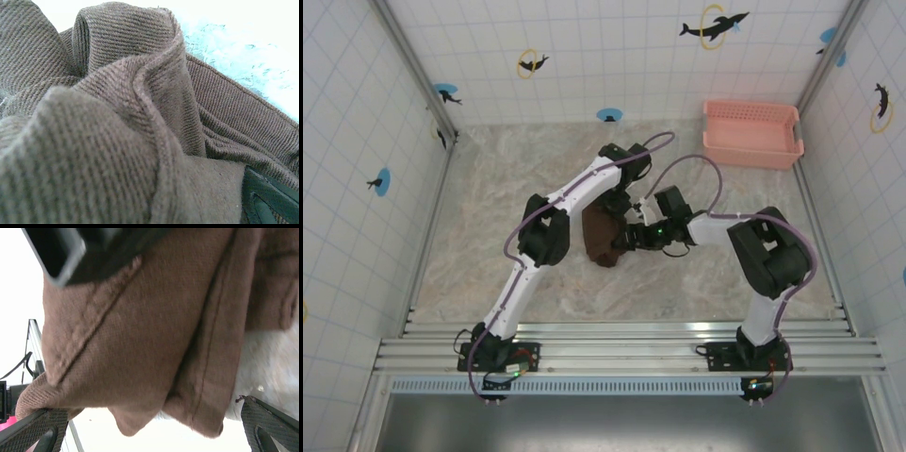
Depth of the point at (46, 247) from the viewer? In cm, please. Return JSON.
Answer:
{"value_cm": 4.8}
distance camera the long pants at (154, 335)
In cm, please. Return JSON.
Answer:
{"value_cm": 7.8}
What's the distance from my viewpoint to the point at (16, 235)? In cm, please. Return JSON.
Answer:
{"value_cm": 48.6}
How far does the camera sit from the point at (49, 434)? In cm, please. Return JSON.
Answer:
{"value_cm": 8.2}
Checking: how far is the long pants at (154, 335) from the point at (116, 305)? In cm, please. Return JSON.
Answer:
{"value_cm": 2.0}
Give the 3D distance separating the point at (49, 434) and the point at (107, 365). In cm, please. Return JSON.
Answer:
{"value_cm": 4.3}
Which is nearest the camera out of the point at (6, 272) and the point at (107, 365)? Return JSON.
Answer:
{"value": "point at (107, 365)"}
